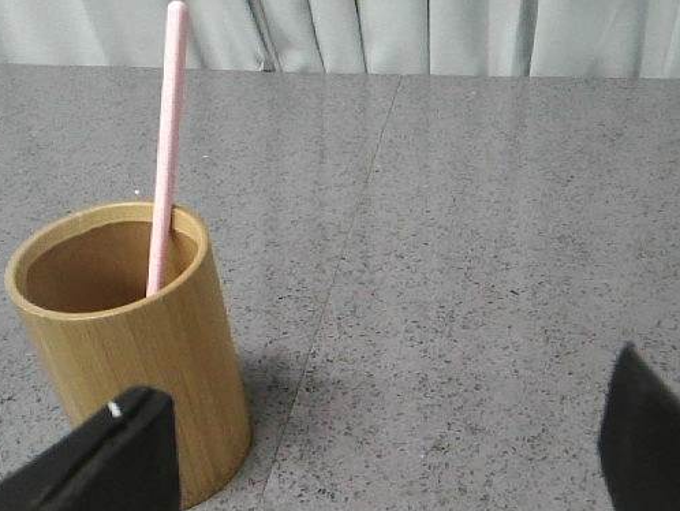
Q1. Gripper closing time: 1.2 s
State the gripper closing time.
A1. The gripper closing time is 1.2 s.

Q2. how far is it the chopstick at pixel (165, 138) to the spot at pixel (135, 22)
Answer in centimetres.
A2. 53.9 cm

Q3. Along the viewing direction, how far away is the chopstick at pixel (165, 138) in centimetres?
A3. 30.7 cm

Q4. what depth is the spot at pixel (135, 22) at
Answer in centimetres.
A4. 77.8 cm

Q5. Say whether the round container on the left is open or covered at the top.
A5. It is open at the top.

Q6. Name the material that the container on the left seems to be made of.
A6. Bamboo or wood

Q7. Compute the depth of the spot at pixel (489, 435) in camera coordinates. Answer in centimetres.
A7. 35.5 cm

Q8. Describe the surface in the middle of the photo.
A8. A grey, speckled, stone-like surface

